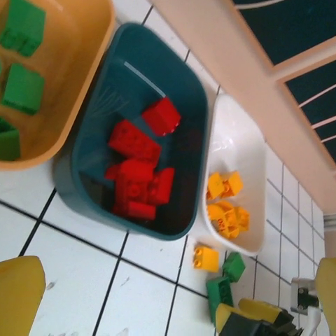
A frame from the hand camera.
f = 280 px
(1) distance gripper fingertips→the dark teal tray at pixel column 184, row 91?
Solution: 0.349 m.
